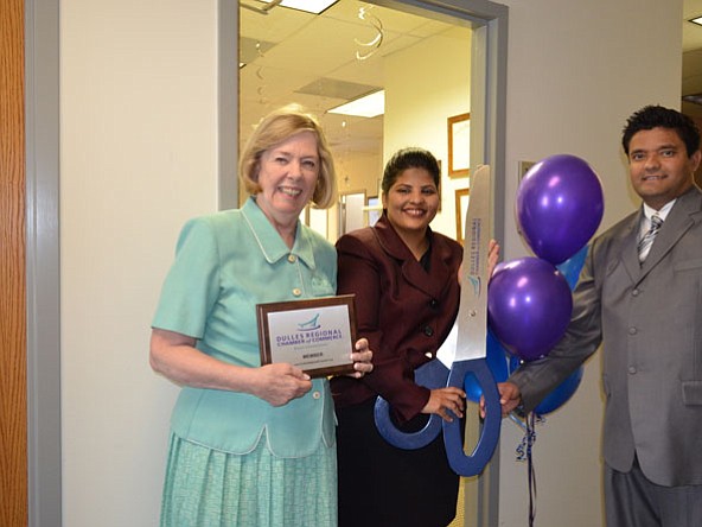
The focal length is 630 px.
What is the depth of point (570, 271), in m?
1.834
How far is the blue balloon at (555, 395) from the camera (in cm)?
189.6
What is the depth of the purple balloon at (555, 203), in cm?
167.6
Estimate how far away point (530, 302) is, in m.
1.647
